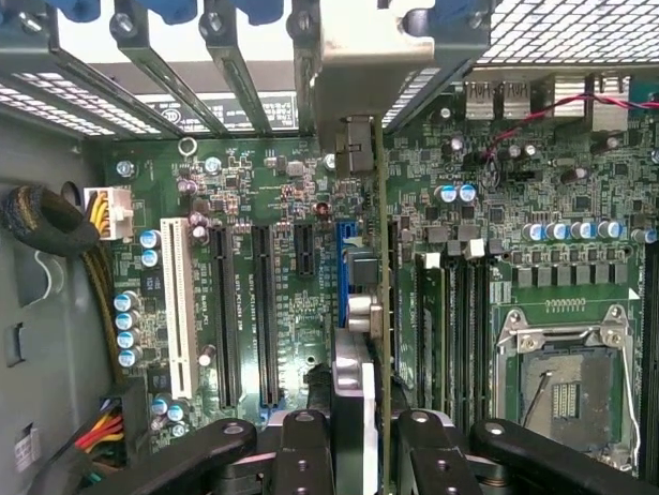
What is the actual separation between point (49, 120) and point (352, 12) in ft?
0.420

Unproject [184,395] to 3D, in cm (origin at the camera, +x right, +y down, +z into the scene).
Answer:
(-6.9, 7.0, 19.9)

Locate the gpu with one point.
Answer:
(382, 312)

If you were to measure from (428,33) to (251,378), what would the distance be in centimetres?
17.4

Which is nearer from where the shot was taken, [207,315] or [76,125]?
[76,125]

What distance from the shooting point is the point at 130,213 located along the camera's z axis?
19.5 centimetres

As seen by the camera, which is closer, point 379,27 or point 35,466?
point 379,27

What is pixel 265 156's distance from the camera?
20.6 cm

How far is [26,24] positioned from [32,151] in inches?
3.23

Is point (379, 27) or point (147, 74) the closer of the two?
point (379, 27)

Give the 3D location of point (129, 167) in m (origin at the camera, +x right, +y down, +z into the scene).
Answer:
(-0.096, -0.038, 0.202)

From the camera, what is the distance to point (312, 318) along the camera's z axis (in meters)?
0.212

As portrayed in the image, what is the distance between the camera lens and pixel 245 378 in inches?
8.34

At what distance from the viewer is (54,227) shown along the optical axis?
0.488 feet

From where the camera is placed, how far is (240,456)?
9.3cm

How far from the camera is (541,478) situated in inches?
3.38

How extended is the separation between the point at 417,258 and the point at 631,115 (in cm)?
13.3

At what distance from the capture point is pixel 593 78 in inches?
7.15
